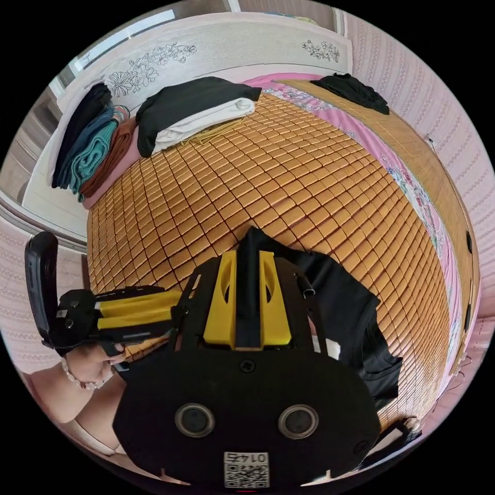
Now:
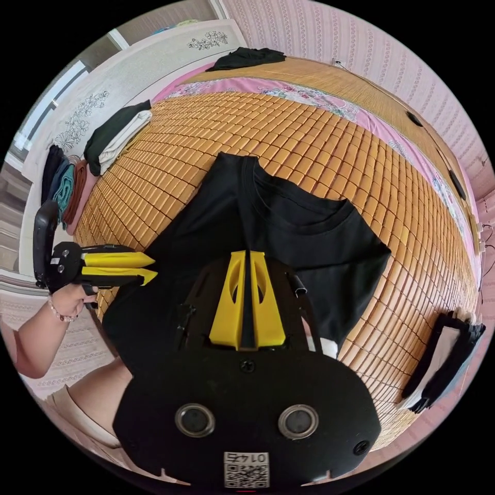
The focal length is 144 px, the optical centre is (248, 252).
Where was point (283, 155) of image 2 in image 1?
[393, 296]
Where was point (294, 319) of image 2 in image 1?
on the gripper
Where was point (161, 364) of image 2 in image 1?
on the gripper
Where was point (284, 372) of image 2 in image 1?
on the gripper
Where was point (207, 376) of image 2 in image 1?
on the gripper
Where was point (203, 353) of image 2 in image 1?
on the gripper
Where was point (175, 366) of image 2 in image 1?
on the gripper
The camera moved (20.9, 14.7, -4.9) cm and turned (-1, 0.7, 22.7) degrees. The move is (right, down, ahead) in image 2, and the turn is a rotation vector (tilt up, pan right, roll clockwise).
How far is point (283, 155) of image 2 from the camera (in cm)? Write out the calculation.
Match in image 1: (393, 296)
Lens distortion: too large to triangulate
Estimated depth: about 22.7 cm
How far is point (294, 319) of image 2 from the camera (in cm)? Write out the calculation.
Match in image 1: it moves with the camera, so can't triangulate
Estimated depth: about 6.5 cm
